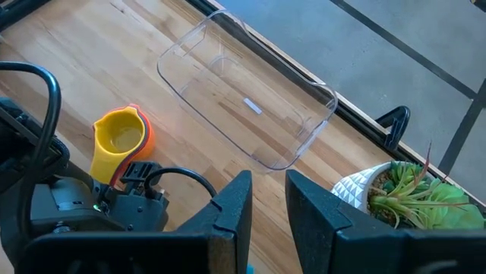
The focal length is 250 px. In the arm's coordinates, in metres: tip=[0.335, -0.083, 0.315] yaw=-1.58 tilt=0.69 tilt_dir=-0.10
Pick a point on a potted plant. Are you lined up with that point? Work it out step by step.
Potted plant: at (393, 191)
Spot straight below the gripper: (240, 210)
Gap right in the picture ~ 0.186 m
Gap up in the picture ~ 0.018 m
Picture right, in the arm's axes = (cos(yaw), sin(yaw)) = (cos(-1.58), sin(-1.58)) = (-0.009, -1.000)
Picture up, in the arm's axes = (-sin(yaw), cos(yaw)) = (1.000, -0.009)
Move = gap right * picture right + gap up * picture up = 0.186 * (-0.009, -1.000) + 0.018 * (1.000, -0.009) = (0.016, -0.186) m
Target = tip + move = (0.335, -0.083) + (0.016, -0.186) = (0.351, -0.269) m
Distance to move = sqrt(0.016**2 + (-0.186)**2) = 0.187 m
Lined up (within 0.02 m)? 0.187 >= 0.02, so no
